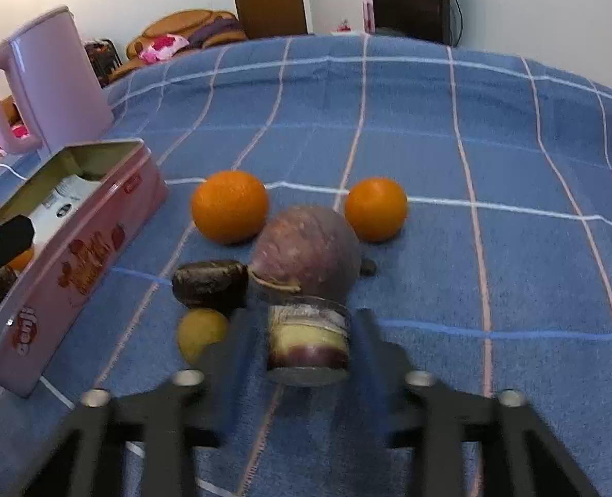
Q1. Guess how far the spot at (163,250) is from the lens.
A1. ~189 mm

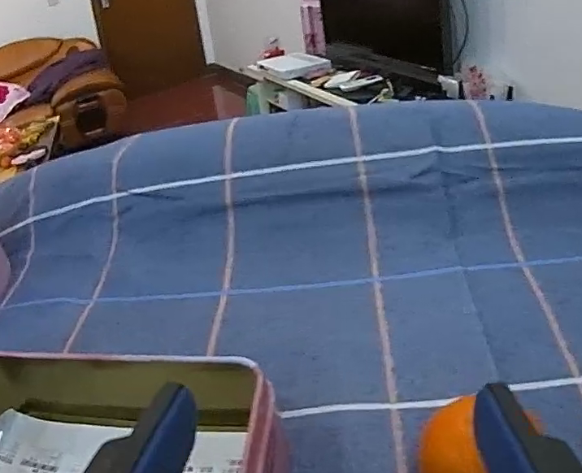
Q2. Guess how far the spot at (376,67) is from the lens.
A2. ~1749 mm

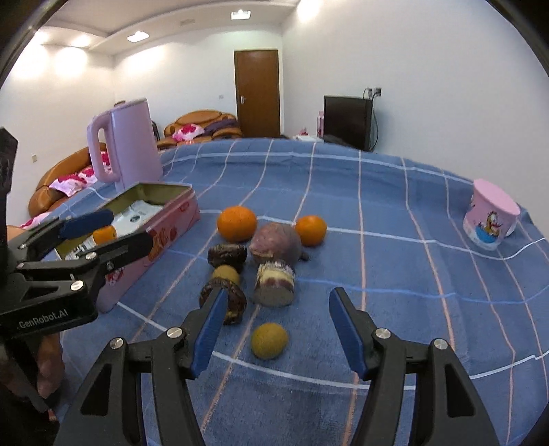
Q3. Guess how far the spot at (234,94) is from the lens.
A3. ~3403 mm

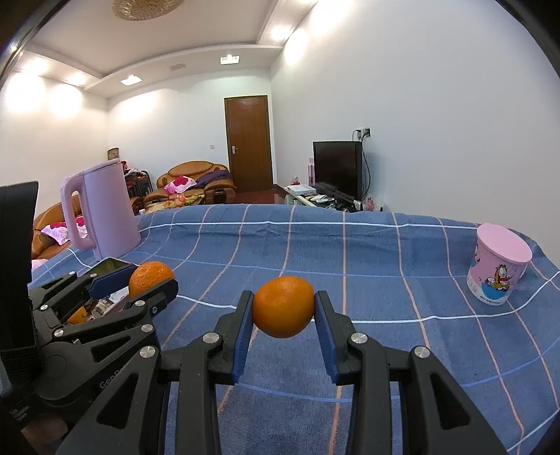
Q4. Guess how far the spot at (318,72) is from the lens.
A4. ~1780 mm

